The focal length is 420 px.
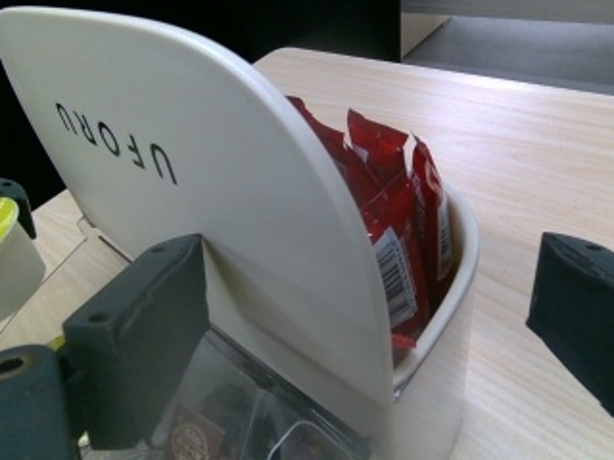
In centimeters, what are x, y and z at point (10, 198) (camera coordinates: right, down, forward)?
(-11.6, -1.2, 17.1)

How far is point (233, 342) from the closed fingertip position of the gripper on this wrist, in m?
0.059

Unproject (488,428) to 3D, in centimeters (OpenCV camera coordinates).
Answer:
(9.1, 9.9, 20.2)

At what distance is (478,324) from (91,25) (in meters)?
0.233

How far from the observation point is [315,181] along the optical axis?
0.199 feet

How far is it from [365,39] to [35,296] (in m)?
1.125

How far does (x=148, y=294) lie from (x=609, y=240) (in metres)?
0.287

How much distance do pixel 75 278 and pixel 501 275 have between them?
33.9 centimetres

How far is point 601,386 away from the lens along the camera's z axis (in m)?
0.071

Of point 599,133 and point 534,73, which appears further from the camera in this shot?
point 534,73

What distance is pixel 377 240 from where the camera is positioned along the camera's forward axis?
10.7 cm

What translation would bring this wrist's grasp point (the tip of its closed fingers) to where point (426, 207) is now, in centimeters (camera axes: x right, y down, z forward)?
(1.7, -1.3, 0.2)

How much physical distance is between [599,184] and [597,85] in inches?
53.71

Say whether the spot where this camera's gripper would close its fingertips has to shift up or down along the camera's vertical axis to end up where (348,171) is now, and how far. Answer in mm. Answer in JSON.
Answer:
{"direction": "up", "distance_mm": 25}

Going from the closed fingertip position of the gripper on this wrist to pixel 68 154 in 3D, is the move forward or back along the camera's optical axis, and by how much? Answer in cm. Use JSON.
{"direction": "forward", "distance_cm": 3.7}

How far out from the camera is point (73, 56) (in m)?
0.099

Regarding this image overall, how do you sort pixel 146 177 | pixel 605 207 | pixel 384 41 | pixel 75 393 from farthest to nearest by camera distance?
pixel 384 41
pixel 605 207
pixel 146 177
pixel 75 393

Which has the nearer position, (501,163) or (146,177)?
(146,177)

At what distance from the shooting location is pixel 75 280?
0.365m

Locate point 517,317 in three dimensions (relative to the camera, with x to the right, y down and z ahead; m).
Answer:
(0.123, 0.051, 0.237)

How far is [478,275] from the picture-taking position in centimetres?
26.3

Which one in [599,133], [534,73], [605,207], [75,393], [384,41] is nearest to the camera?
[75,393]

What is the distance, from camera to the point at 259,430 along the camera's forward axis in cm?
13.0

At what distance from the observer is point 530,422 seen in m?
0.198

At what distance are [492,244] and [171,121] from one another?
249 millimetres

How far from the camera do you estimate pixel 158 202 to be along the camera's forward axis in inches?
4.21
